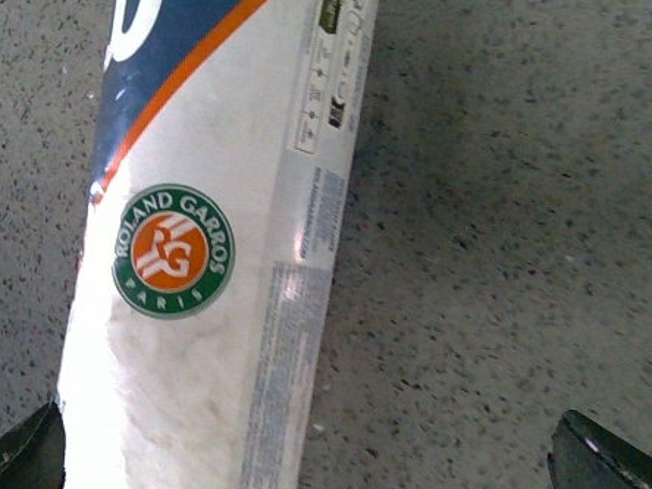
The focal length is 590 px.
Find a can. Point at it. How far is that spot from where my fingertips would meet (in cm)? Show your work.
Where the fingertips would meet: pixel (294, 423), depth ≈ 10.0 cm
Can: pixel (206, 345), depth ≈ 13.4 cm
Ahead = object depth - fingertip depth = 13.4 - 10.0 = 3.4 cm
Right of the fingertips ≈ -1.8 cm
Down from the fingertips ≈ -1.0 cm
Distance = √(ahead² + right² + down²) = √(3.4² + (-1.8)² + (-1.0)²) = 4.0 cm
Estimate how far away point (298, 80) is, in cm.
13.3
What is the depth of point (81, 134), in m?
0.23
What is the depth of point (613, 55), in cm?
16.9
